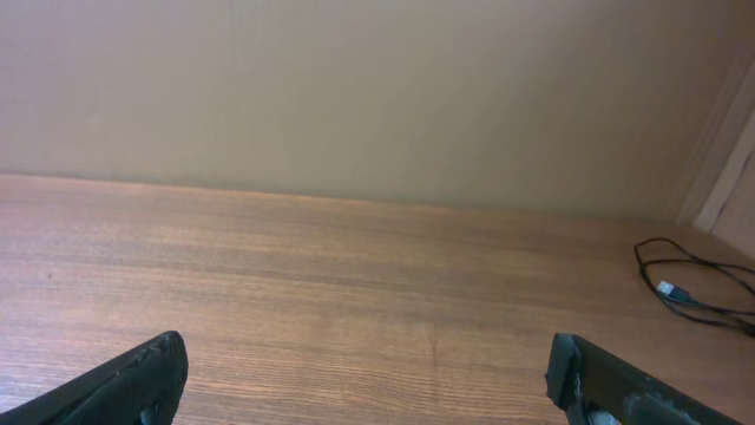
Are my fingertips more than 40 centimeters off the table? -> No
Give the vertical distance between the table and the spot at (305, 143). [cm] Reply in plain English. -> It's 8.4 centimeters up.
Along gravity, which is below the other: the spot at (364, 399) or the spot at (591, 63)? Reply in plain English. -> It's the spot at (364, 399).
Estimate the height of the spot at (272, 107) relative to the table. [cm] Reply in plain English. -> It's 13.7 centimeters up.
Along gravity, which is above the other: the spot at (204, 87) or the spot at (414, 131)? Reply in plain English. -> The spot at (204, 87) is higher.
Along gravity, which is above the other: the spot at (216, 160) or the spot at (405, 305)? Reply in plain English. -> It's the spot at (216, 160).
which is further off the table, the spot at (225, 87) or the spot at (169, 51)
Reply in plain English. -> It's the spot at (169, 51).
